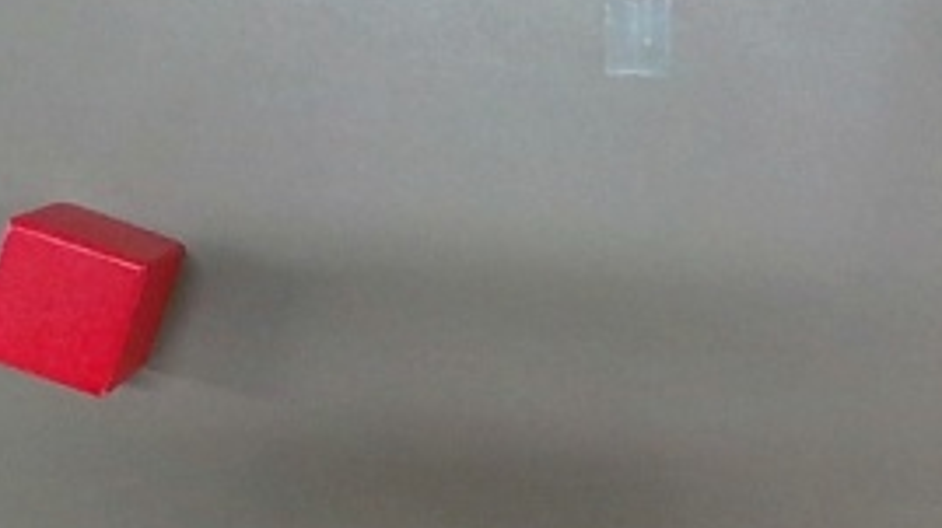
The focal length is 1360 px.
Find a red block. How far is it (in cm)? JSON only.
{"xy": [82, 281], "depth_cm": 45.3}
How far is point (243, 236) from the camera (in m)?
0.50
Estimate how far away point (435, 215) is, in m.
0.50
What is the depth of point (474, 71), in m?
0.50
